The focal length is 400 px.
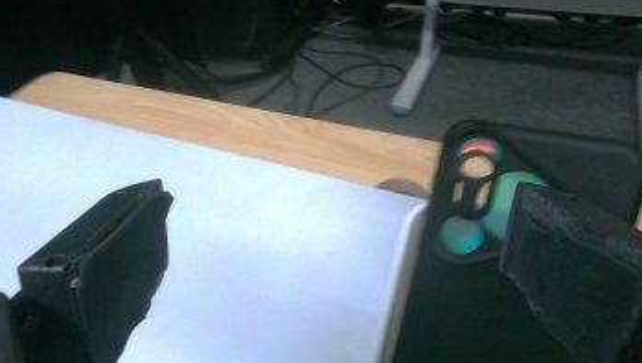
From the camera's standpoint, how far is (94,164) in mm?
384

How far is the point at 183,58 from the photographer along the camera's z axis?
1491 mm

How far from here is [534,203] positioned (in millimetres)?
85

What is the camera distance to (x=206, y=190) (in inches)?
13.84

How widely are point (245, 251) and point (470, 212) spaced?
0.578 feet

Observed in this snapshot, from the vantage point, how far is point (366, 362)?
24.3 cm

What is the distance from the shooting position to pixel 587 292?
7.3 centimetres

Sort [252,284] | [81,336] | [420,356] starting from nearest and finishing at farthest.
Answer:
[81,336] → [420,356] → [252,284]

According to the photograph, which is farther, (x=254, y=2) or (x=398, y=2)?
(x=398, y=2)

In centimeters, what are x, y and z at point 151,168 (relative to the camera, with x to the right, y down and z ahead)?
(-16.4, -1.2, 37.5)

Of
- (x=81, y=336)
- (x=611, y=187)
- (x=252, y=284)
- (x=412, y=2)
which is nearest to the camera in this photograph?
(x=81, y=336)

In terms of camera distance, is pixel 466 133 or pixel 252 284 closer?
pixel 466 133

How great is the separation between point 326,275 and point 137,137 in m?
0.262

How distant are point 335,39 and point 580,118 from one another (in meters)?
1.024

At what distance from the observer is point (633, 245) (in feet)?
0.226

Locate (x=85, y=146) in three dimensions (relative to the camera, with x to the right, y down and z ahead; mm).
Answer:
(-249, -37, 405)

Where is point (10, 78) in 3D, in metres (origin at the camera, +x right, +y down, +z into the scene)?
(-0.905, -0.300, 1.094)

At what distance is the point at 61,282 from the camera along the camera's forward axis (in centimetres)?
5.9

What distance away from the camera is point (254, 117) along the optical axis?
45.7cm

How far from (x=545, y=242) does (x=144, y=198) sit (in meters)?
0.082

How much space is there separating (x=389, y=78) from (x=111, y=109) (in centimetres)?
128.8

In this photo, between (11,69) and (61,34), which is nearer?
(11,69)

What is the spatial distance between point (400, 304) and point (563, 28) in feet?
6.599
